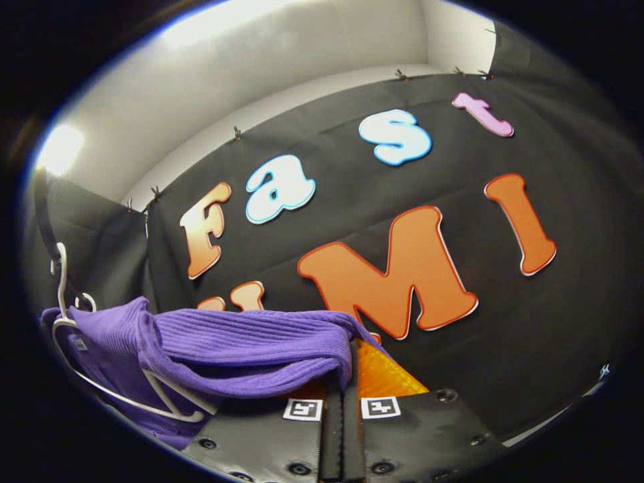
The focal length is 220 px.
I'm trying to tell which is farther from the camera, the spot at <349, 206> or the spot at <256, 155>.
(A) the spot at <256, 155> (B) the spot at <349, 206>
A
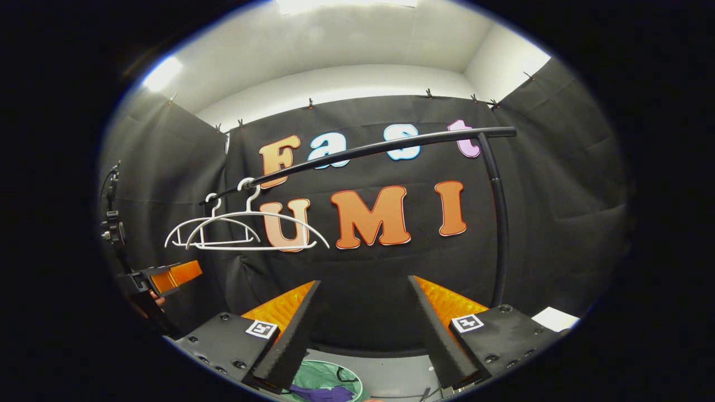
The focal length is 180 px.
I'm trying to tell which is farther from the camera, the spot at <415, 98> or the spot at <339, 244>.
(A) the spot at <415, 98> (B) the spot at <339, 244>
A
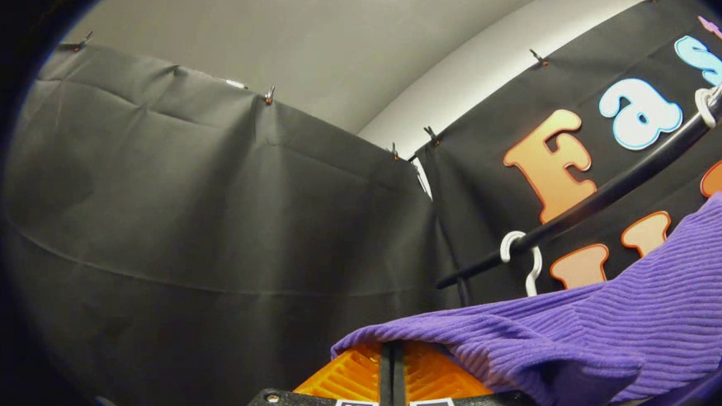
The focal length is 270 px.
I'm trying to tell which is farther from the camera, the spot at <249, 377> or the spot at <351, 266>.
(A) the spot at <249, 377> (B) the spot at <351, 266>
B
